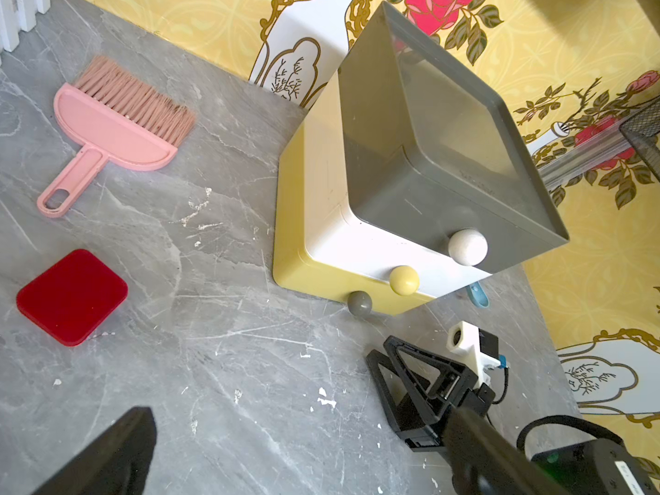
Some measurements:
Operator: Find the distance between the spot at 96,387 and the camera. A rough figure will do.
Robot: 22 cm.
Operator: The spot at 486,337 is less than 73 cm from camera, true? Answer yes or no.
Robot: Yes.
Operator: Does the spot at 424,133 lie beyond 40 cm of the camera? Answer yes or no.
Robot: No.
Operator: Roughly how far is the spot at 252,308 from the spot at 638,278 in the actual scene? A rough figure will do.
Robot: 77 cm.
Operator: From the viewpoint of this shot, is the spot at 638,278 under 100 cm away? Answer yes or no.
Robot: Yes.
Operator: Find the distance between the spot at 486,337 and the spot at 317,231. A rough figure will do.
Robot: 24 cm.
